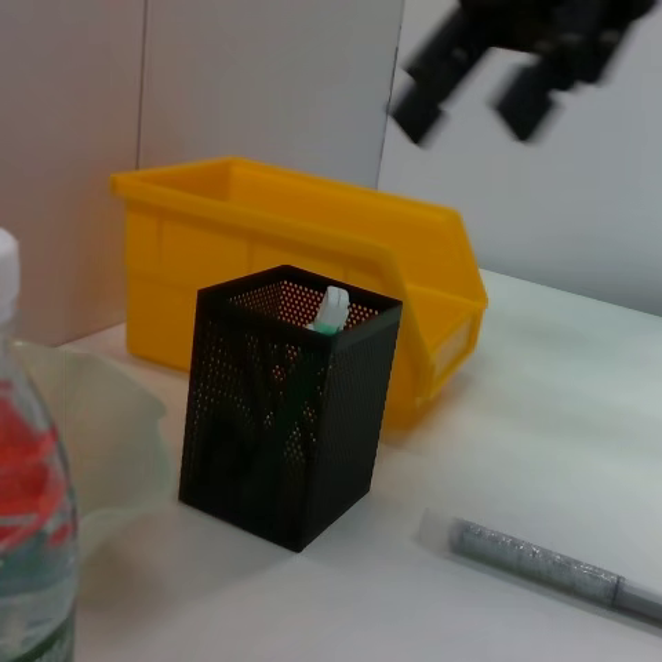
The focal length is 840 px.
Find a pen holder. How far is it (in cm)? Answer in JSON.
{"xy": [286, 400], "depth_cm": 37.2}
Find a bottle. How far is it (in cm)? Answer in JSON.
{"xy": [37, 510], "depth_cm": 20.7}
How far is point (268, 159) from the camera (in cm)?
73.8
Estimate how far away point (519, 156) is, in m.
0.912
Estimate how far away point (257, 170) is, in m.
0.622
